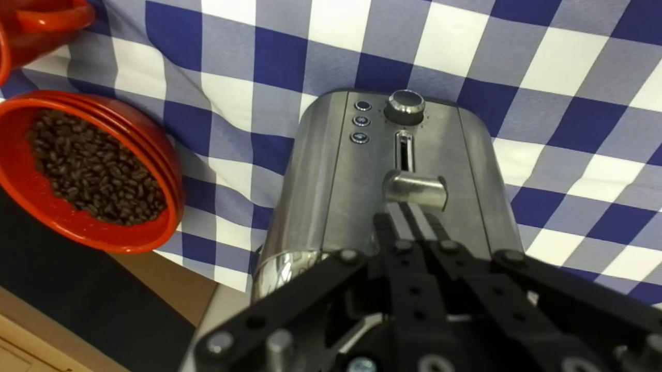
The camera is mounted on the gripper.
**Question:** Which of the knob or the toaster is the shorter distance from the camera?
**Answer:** the toaster

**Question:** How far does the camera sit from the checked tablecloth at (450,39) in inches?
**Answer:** 10.7 inches

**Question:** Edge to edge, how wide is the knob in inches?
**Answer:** 1.0 inches

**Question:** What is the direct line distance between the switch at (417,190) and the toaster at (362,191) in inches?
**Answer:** 1.5 inches

